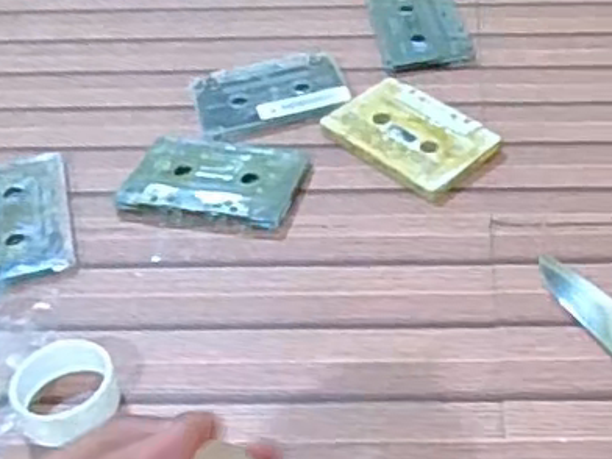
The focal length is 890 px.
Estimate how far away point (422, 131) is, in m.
0.545
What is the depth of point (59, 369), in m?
0.390
